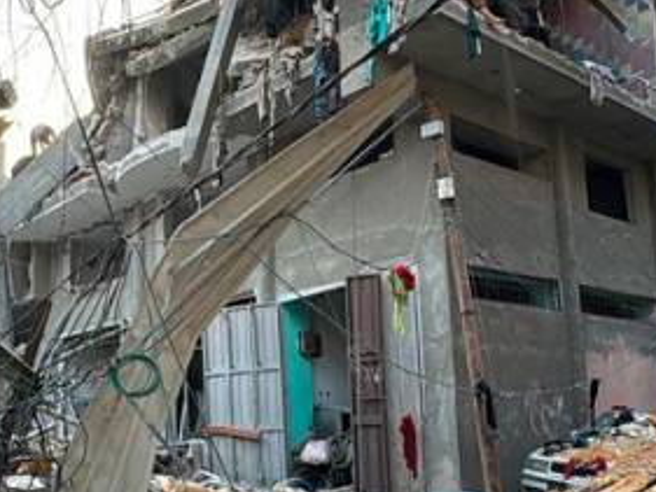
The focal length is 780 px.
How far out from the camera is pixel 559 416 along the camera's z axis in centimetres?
1138

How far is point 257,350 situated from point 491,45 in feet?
16.8

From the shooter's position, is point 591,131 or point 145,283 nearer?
point 145,283

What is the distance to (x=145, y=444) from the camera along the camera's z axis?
5.78 m

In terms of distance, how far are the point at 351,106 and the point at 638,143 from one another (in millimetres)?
9025

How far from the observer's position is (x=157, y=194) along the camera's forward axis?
43.9 ft

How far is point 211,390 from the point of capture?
1198 cm

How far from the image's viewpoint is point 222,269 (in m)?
6.25

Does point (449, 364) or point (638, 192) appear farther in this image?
point (638, 192)

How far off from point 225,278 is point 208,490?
158 inches

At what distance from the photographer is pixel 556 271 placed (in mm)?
12167

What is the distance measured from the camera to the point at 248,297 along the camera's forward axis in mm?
12073

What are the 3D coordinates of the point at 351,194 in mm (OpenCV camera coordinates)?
(282, -706, 11395)

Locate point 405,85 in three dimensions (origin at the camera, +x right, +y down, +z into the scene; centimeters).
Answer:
(59, -130, 671)

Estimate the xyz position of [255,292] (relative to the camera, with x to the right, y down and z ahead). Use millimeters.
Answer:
(-1132, 724, 11894)

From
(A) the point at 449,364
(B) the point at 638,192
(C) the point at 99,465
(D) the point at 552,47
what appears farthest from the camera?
(B) the point at 638,192

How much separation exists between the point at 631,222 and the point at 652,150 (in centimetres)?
125

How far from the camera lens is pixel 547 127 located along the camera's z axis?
12.8 metres

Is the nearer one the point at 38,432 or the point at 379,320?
the point at 38,432

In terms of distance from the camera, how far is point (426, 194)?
10.5m

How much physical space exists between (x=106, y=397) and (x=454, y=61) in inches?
276

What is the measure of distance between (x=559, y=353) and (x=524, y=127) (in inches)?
135

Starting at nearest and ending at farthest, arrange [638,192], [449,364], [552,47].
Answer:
1. [449,364]
2. [552,47]
3. [638,192]
